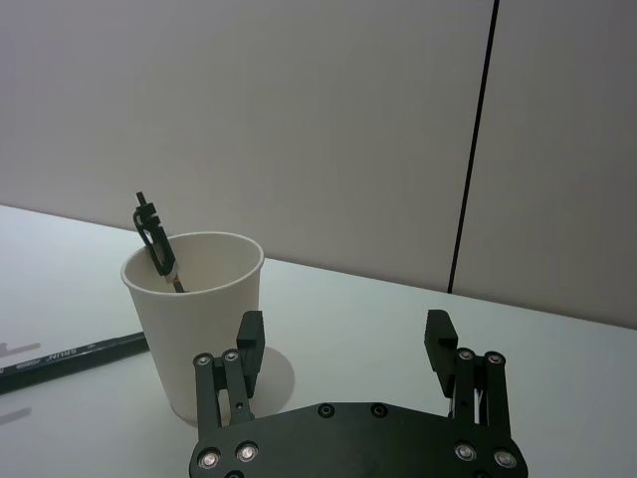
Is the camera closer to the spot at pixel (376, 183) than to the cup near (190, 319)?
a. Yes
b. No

b. No

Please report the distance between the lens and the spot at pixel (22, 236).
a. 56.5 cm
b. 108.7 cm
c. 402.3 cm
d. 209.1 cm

a. 56.5 cm

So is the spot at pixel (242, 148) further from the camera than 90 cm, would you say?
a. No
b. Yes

a. No

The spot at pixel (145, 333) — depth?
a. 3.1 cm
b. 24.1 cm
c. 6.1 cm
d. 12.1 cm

b. 24.1 cm

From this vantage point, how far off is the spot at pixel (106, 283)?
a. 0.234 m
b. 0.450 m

b. 0.450 m

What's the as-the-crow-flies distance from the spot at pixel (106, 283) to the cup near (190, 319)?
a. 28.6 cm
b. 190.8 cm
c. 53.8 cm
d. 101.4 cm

a. 28.6 cm

